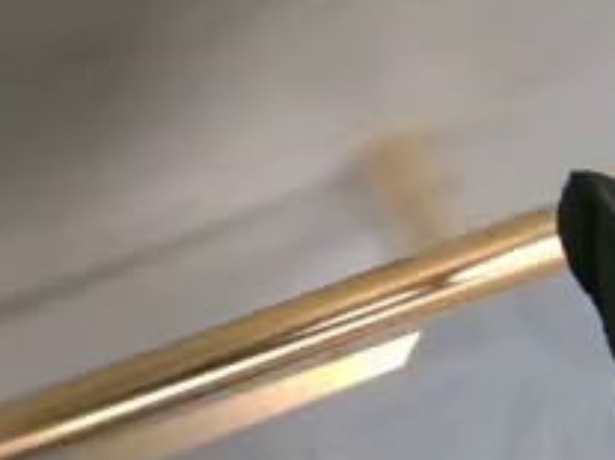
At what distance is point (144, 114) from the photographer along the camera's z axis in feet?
0.578

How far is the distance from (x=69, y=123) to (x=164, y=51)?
0.073ft

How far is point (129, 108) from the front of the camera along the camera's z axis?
0.173m

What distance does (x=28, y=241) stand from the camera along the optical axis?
19.6cm

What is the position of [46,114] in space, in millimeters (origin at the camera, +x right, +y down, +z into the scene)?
(-45, -20, 164)

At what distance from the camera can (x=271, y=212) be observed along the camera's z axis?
22.3cm

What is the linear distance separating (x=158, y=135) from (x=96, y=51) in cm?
3.0

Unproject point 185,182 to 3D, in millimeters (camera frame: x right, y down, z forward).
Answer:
(-26, -10, 202)

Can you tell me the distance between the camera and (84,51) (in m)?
0.155

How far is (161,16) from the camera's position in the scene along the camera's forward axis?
154 millimetres

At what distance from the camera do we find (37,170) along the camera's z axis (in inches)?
6.94

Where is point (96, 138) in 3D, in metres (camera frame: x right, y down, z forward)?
(-0.039, -0.017, 0.177)

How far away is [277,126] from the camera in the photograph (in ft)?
0.642

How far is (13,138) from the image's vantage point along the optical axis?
0.165 meters
